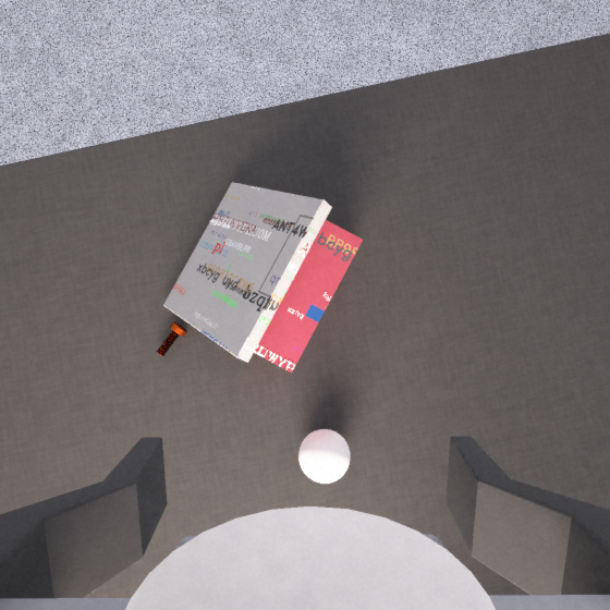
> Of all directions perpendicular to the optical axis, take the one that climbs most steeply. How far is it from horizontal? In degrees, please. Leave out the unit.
4
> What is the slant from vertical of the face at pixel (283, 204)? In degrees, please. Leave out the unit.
46
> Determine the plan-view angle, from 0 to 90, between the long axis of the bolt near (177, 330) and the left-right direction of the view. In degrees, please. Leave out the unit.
54
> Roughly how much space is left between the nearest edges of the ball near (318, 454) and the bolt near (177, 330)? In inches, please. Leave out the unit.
5
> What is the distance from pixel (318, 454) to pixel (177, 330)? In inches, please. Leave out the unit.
6
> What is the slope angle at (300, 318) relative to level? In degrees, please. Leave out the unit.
0
